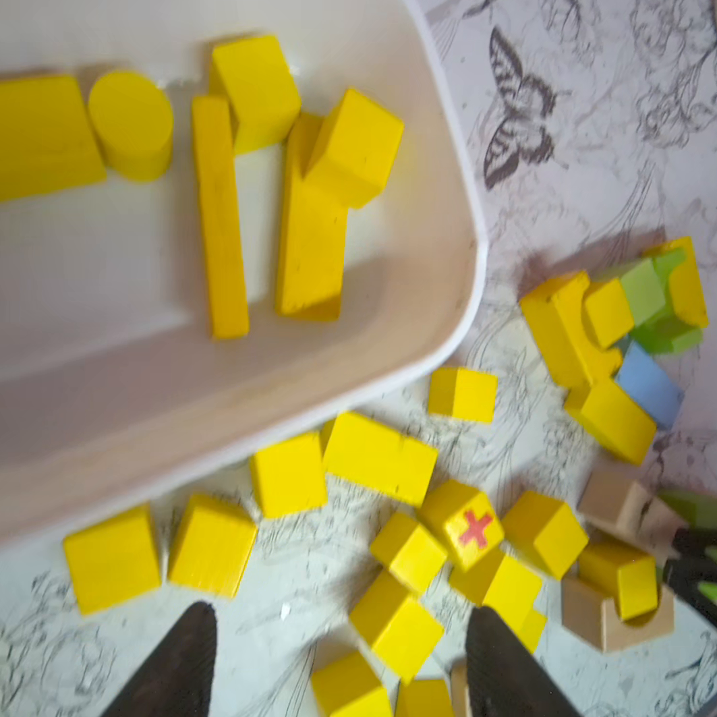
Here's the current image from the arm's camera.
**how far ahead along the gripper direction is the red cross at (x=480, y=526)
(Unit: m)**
roughly 0.109 m

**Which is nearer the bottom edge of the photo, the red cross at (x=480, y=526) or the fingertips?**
the fingertips

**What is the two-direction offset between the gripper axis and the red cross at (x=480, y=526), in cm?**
right: 6.9 cm, down: 7.9 cm

